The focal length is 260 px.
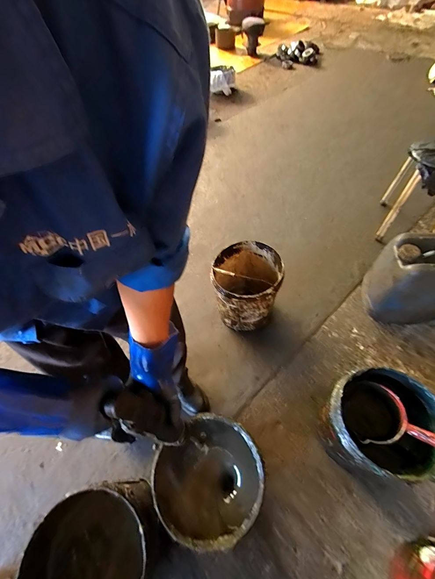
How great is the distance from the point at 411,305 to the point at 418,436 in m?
0.59

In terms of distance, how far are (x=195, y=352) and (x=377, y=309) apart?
3.055 feet

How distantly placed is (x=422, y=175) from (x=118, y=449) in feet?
6.22

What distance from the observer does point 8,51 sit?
0.13 m

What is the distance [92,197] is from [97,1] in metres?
0.11

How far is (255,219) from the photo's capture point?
192.2 cm

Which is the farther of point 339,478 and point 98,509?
point 339,478

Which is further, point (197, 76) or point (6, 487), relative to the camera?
point (6, 487)

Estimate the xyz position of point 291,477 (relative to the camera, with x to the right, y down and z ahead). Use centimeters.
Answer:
(28.3, 72.2, 100.5)

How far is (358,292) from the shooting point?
141.1cm

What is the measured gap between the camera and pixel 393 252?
1105 millimetres

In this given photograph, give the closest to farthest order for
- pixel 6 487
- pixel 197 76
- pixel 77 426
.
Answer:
pixel 197 76, pixel 77 426, pixel 6 487

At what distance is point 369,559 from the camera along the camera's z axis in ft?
2.91

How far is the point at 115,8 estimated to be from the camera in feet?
0.49

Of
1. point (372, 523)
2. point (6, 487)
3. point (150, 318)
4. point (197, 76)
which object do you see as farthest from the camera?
point (6, 487)

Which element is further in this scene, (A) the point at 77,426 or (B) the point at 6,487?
(B) the point at 6,487

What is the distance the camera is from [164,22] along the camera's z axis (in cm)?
15.8

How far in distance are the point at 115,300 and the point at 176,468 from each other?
2.648 feet

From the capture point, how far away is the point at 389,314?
1275 mm

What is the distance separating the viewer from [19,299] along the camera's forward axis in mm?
237

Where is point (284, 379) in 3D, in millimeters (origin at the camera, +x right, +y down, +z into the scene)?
(314, 419, 1219)

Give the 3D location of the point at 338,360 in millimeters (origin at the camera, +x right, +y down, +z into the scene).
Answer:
(579, 341, 1250)

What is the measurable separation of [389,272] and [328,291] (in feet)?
1.34
